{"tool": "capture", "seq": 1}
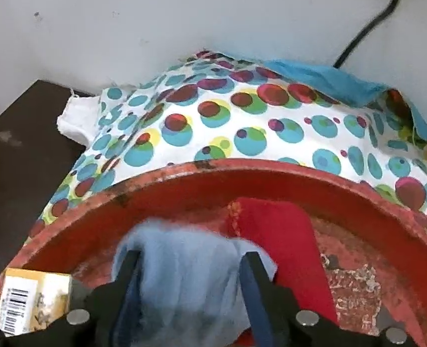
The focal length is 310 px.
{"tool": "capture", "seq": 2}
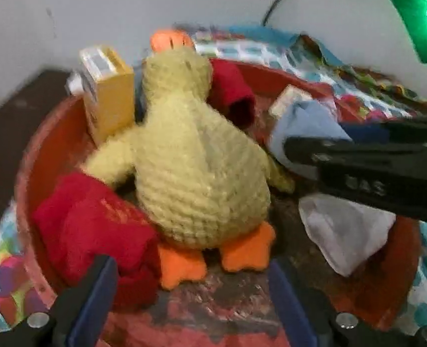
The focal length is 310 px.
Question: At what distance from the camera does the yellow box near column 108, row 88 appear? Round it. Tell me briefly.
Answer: Estimated at 21 centimeters.

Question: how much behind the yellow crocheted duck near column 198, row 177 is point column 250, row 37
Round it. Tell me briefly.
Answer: My estimate is 25 centimeters.

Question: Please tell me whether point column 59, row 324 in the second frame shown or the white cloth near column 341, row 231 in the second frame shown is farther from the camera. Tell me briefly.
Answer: The white cloth near column 341, row 231 in the second frame shown is deeper.

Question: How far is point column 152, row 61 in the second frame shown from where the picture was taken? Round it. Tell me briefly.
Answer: Roughly 23 centimeters from the viewpoint.

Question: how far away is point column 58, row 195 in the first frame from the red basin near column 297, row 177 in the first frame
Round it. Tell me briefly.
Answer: I'd say 22 centimeters.

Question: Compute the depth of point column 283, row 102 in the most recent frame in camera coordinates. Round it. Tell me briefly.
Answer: Around 31 centimeters.

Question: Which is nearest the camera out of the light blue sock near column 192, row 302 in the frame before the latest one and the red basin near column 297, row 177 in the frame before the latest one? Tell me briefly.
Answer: the light blue sock

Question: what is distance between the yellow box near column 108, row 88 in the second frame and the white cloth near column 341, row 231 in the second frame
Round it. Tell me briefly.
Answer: roughly 20 centimeters

